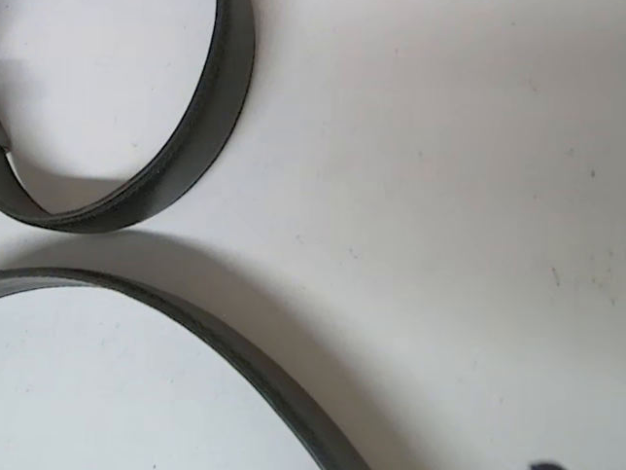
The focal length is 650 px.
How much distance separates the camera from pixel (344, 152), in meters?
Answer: 0.256 m
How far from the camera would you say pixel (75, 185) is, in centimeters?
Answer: 29.2 cm
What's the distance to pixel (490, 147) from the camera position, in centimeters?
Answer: 24.0 cm
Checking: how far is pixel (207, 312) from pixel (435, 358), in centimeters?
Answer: 8.3 cm
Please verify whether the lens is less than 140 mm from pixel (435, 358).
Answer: no
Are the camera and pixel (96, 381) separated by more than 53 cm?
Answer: no
